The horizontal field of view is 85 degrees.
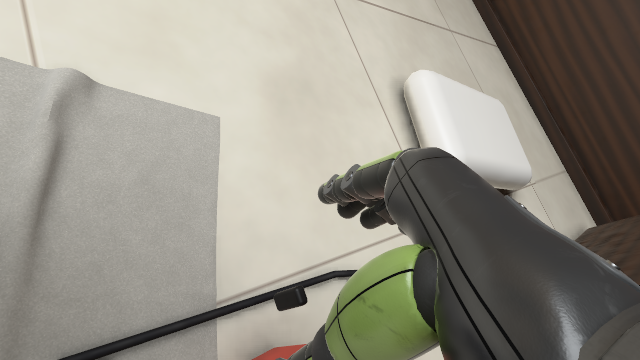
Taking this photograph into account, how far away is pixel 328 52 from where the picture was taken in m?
0.740

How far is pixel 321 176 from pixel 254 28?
0.297 metres

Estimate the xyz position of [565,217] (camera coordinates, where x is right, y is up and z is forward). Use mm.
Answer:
(828, -126, 1184)

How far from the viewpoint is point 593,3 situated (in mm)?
1324

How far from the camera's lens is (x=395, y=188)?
126 millimetres

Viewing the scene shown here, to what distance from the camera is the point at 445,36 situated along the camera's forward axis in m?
1.197

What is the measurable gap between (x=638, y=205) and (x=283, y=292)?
5.075 ft

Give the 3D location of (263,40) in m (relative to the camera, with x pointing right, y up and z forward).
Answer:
(-0.102, 0.251, 0.633)

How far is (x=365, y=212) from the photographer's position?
9.02 inches

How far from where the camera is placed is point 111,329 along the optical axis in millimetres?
335

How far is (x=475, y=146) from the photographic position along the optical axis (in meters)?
0.770

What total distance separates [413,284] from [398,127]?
0.722 m

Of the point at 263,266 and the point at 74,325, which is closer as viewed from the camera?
the point at 74,325

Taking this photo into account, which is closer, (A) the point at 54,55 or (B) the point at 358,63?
(A) the point at 54,55

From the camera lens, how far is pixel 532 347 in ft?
0.210

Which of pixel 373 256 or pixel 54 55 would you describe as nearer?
pixel 54 55

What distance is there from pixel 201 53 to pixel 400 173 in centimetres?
49.6

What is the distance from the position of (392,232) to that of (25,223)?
1.670ft

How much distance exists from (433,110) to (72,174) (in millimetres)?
657

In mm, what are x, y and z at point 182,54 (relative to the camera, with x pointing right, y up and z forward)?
(-201, 184, 514)

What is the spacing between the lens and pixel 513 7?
152.3cm

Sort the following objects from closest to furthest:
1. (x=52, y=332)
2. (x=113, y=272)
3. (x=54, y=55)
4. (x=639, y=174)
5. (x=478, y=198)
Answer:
(x=478, y=198), (x=52, y=332), (x=113, y=272), (x=54, y=55), (x=639, y=174)

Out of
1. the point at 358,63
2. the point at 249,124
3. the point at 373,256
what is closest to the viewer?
the point at 249,124
